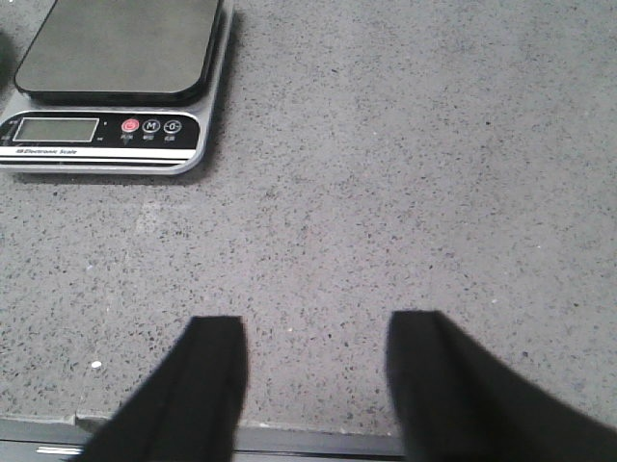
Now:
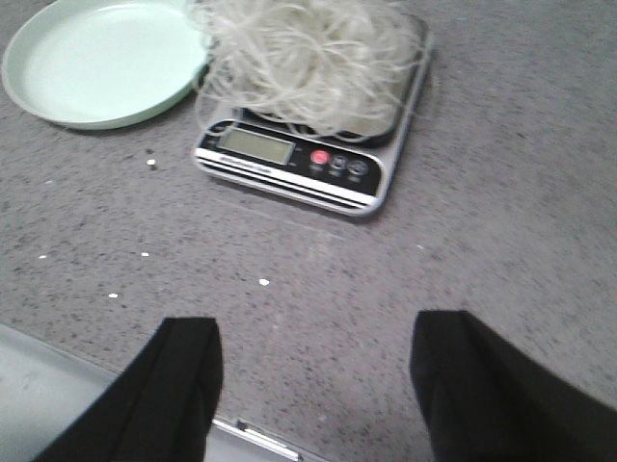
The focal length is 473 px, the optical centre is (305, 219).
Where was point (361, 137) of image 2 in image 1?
[168, 95]
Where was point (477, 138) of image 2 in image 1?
[294, 81]
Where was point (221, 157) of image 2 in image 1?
[17, 150]
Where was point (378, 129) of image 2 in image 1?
[186, 84]
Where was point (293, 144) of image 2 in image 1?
[99, 120]
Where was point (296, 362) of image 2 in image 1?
[135, 336]
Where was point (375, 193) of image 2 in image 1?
[195, 147]
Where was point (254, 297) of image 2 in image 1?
[78, 286]
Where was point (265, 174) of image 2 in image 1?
[70, 155]
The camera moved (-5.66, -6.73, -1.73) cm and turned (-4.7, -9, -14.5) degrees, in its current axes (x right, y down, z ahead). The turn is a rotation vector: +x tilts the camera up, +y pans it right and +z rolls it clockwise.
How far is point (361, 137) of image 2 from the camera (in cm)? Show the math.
Match in image 1: (168, 95)
Lens distortion: small
Corrected for the turn = (168, 95) rotated by (4.7, 9, 14.5) degrees = (282, 35)
Shift in y = 35 − 137 = -102 px
Pixels from centre = 35 − 219 = -184 px
Depth = (focal length × move down − pixels from centre × move ahead) / shift = (473 × (-6.73) − (-184) × (-1.73)) / (-102) = (-3183.29 − 318.32) / (-102) = -3501.61 / (-102) = 34.3 cm
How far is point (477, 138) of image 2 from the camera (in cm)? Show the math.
Match in image 1: (294, 81)
Lens distortion: small
Corrected for the turn = (294, 81) rotated by (4.7, 9, 14.5) degrees = (410, 47)
Shift in y = 47 − 138 = -91 px
Pixels from centre = 47 − 219 = -172 px
Depth = (focal length × move down − pixels from centre × move ahead) / shift = (473 × (-6.73) − (-172) × (-1.73)) / (-91) = (-3183.29 − 297.56) / (-91) = -3480.85 / (-91) = 38.3 cm
